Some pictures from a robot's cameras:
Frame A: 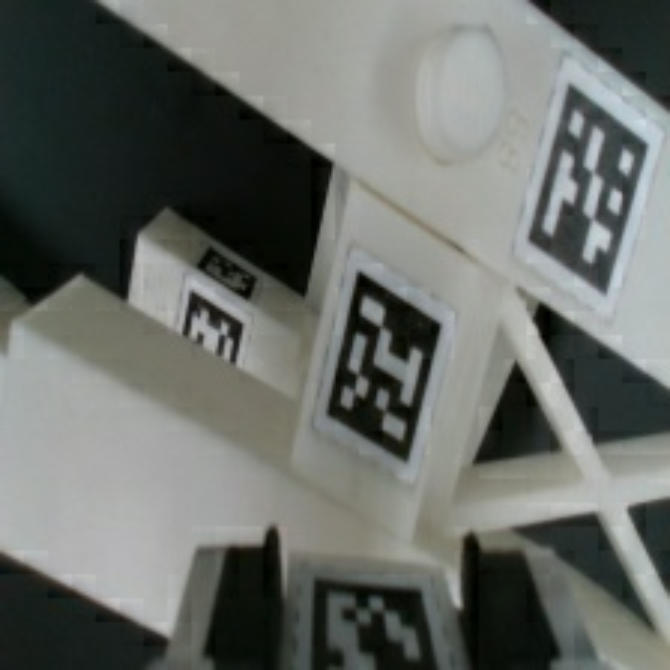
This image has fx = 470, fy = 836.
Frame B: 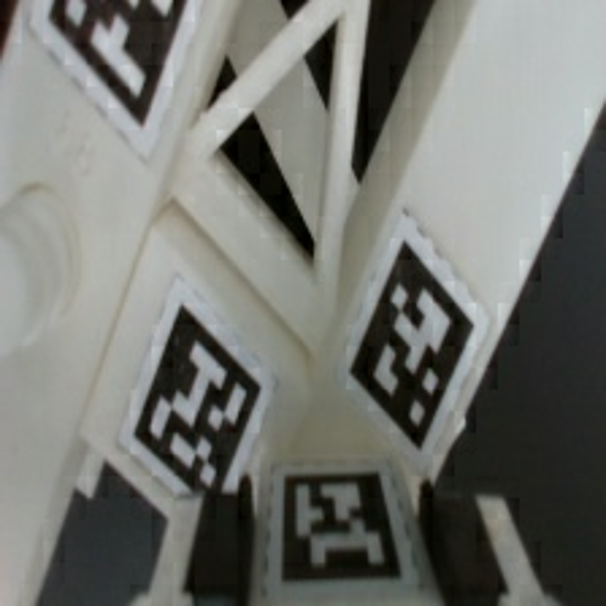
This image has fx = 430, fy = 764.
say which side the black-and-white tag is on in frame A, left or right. right
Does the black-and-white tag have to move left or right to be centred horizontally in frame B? right
